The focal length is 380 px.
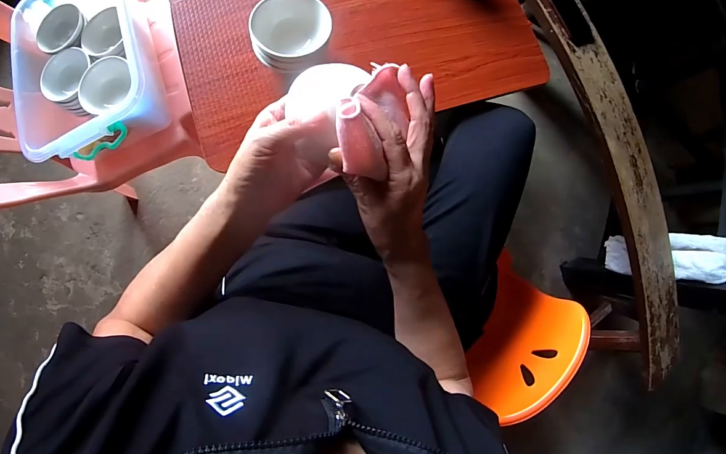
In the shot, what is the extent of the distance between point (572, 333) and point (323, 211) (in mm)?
541

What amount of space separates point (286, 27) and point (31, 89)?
0.435 meters

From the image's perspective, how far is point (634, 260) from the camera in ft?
2.133

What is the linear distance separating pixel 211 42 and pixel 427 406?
53.6 centimetres

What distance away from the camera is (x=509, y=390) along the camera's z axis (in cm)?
66.0

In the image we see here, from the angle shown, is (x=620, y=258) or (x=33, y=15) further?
(x=620, y=258)

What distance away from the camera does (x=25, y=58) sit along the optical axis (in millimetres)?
390

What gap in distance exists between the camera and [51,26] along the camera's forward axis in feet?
1.390

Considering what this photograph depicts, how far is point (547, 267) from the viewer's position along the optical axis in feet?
3.969

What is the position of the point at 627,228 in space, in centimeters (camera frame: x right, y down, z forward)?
(55.6, 2.2, 65.0)

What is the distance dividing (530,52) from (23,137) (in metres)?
0.841

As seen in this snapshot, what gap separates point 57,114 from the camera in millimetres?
455

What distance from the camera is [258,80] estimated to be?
491 mm

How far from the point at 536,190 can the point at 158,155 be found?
111.7 cm

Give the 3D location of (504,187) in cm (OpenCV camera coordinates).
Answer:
(20.4, -5.1, 51.3)

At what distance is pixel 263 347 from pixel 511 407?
0.566 meters

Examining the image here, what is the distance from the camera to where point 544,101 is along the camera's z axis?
112.0 cm

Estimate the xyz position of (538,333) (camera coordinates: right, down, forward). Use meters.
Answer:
(0.368, 0.225, 0.707)

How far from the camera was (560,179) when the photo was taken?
3.783 ft
